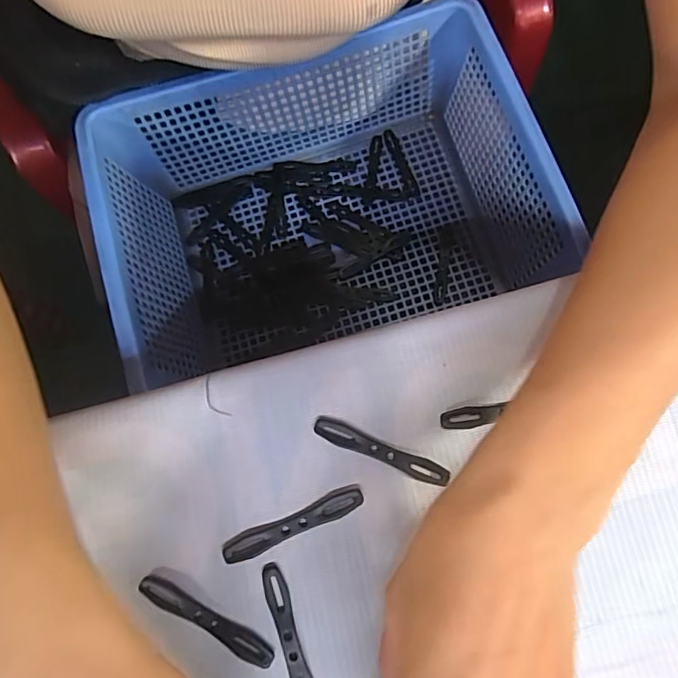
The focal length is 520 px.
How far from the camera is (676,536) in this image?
0.789 feet

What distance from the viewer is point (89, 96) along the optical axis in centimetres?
37.0

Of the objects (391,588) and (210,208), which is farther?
(210,208)

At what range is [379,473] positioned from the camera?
251 mm

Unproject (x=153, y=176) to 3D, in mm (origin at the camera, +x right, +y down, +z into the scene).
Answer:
(-154, -136, 444)

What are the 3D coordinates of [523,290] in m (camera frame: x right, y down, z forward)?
(0.098, -0.026, 0.269)

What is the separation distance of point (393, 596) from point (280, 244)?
0.317 metres

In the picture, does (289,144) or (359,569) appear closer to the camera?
(359,569)

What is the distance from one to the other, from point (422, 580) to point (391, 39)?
1.204ft

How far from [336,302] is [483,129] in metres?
0.178

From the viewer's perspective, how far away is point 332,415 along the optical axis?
25.6 cm

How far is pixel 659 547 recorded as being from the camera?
24.0 centimetres

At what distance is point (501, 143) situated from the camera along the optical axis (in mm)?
380

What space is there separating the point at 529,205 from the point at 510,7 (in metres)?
0.222

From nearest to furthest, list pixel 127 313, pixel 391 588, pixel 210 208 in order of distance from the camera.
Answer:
pixel 391 588, pixel 127 313, pixel 210 208

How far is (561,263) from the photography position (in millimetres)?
340

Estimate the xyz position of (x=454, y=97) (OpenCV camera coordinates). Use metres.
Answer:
(0.096, -0.200, 0.424)

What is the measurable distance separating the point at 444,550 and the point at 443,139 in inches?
14.87

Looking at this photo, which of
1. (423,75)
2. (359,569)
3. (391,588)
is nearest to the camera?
(391,588)

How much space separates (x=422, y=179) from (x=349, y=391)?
0.263m

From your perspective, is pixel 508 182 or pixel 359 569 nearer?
pixel 359 569

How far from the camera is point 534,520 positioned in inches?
6.81

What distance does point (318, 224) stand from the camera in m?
0.451
